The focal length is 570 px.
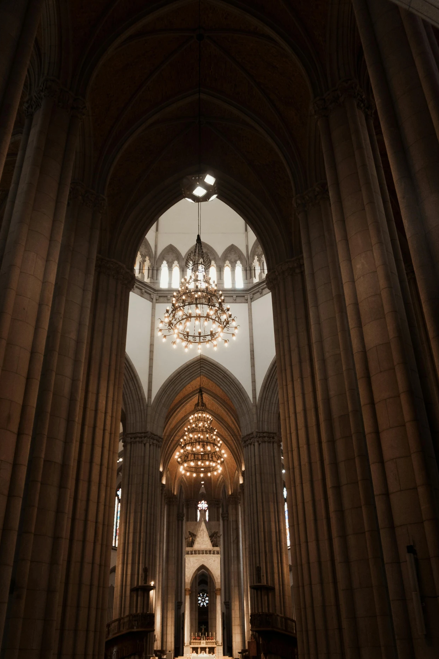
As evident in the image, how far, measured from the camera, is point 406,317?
1035 centimetres

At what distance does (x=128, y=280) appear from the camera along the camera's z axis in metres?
19.6

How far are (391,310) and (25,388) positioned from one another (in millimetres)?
6673

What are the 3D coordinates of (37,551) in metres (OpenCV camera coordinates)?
(-3.57, 4.36, 10.92)

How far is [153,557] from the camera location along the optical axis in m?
27.9

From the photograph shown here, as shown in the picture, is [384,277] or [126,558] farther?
[126,558]

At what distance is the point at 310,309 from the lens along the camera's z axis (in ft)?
48.9

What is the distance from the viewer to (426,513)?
8.66 metres

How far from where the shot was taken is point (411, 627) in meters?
8.44

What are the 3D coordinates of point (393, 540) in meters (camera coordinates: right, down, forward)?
(2.78, 3.37, 9.04)

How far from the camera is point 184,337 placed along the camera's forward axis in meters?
23.1

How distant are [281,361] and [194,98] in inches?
379

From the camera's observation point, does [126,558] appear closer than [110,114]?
No

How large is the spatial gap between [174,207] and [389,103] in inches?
964

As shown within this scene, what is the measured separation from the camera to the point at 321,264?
15159 mm

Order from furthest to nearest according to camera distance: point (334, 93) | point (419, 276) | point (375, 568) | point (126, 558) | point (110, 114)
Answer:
point (126, 558), point (110, 114), point (334, 93), point (375, 568), point (419, 276)

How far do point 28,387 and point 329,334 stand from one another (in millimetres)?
7314

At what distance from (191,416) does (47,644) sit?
18.5 metres

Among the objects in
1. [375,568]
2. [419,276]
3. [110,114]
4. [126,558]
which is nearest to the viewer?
[419,276]

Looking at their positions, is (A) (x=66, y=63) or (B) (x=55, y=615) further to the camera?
(A) (x=66, y=63)

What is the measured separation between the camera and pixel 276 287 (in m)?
19.8

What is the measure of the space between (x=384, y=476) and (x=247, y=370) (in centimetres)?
2296

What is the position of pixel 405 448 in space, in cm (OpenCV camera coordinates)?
(302, 194, 931)
